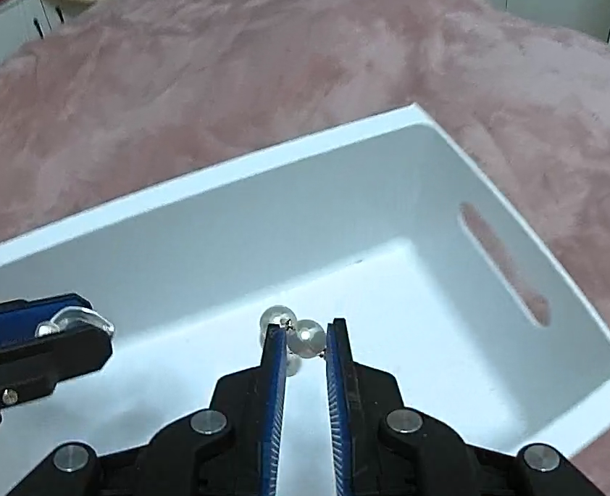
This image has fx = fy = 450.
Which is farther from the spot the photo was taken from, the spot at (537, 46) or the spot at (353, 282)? the spot at (537, 46)
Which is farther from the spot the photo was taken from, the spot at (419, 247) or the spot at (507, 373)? the spot at (419, 247)
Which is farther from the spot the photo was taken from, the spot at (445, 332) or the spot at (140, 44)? the spot at (140, 44)
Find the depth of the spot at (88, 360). 13.0 cm
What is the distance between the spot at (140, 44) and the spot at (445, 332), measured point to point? 59.0 cm
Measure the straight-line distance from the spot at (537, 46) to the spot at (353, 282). 41.7 cm
